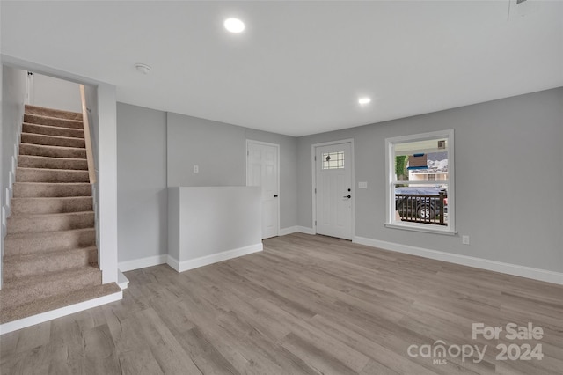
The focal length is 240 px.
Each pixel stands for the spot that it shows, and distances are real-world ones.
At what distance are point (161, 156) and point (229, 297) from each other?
2393 mm

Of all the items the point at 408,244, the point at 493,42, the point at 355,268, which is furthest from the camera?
the point at 408,244

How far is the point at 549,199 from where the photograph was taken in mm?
2959

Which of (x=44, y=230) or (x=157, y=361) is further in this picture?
(x=44, y=230)

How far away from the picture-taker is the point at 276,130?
205 inches

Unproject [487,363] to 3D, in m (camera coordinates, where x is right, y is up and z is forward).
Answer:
(1.42, -1.21, 1.66)

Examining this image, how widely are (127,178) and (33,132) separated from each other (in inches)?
81.5

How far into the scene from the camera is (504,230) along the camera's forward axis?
3.26 meters

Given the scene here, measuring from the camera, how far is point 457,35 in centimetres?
187

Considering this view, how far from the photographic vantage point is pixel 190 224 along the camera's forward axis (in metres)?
3.52

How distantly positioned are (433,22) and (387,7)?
0.43 meters

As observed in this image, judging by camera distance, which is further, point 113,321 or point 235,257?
point 235,257

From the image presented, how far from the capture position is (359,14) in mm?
1624

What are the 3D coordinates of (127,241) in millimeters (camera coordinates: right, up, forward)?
(-2176, -763, 3398)

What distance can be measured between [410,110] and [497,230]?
2075 millimetres

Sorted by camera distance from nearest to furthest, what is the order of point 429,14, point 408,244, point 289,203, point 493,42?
point 429,14 < point 493,42 < point 408,244 < point 289,203

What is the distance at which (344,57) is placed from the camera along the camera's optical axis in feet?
7.20

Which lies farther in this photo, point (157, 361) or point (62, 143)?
point (62, 143)

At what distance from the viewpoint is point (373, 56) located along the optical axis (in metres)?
2.18

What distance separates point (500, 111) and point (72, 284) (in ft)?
18.4

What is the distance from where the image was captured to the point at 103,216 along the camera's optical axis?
104 inches

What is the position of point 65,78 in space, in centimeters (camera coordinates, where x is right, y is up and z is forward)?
(-225, 113, 251)

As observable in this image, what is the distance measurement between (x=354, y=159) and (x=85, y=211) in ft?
14.8
